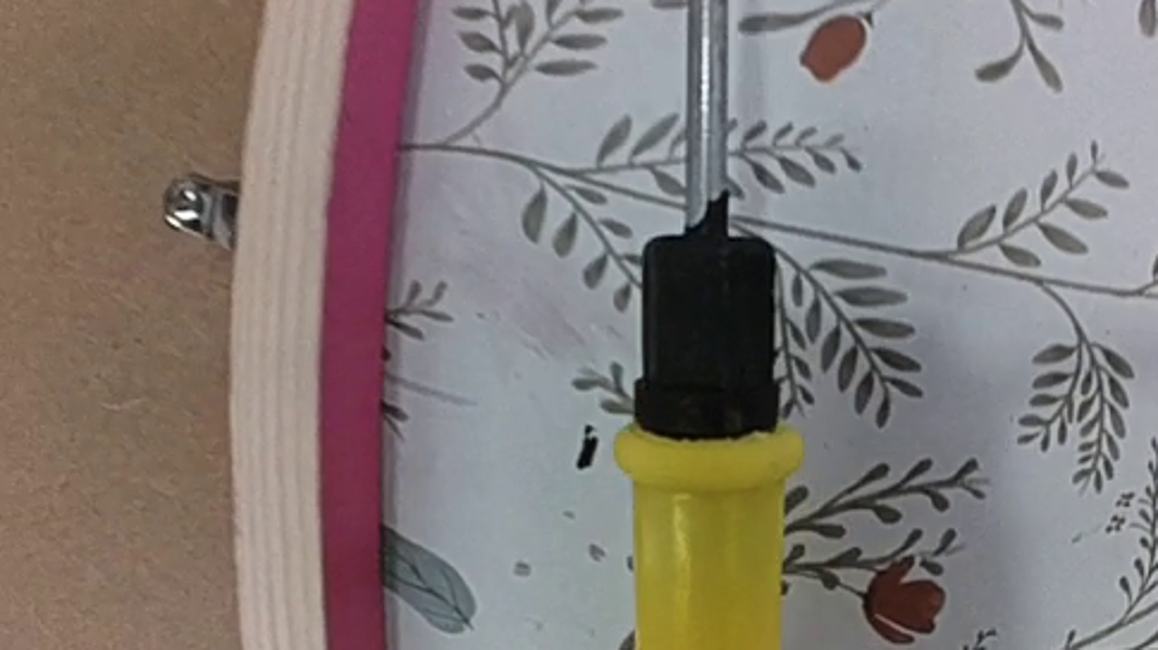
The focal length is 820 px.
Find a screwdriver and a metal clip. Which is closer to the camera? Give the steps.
Screwdriver: at (707, 455), depth ≈ 7.3 cm
Metal clip: at (199, 204), depth ≈ 9.8 cm
Depths: 7.3 < 9.8
Closer: screwdriver
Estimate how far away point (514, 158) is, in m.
0.108
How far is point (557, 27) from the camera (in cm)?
10.5
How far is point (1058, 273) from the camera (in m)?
0.106
